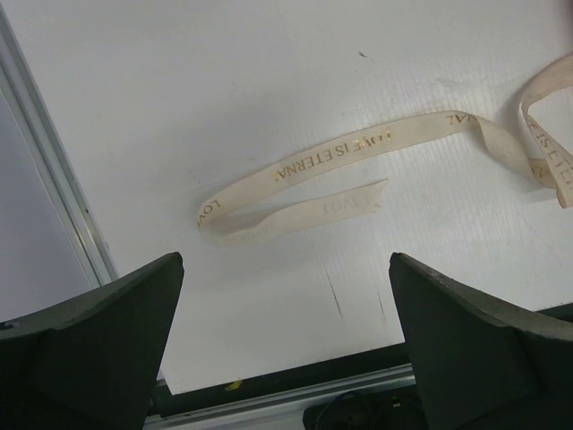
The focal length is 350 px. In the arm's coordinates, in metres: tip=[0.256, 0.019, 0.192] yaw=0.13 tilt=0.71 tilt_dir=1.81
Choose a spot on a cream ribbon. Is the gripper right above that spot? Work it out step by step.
Cream ribbon: at (354, 147)
Where the gripper would land: (304, 203)
Error right in the image ≈ 0.044 m
Error up in the image ≈ 0.051 m
Image right, in the arm's axes = (cos(yaw), sin(yaw)) = (cos(0.13), sin(0.13)) = (0.992, 0.130)
Image up, in the arm's axes = (-sin(yaw), cos(yaw)) = (-0.130, 0.992)
Move = error right * image right + error up * image up = 0.044 * (0.992, 0.130) + 0.051 * (-0.130, 0.992) = (0.037, 0.056) m
Goal = tip + move = (0.256, 0.019) + (0.037, 0.056) = (0.293, 0.075) m
Distance to move = sqrt(0.037^2 + 0.056^2) = 0.067 m
Lined up (within 0.02 m)? 0.067 >= 0.02, so no
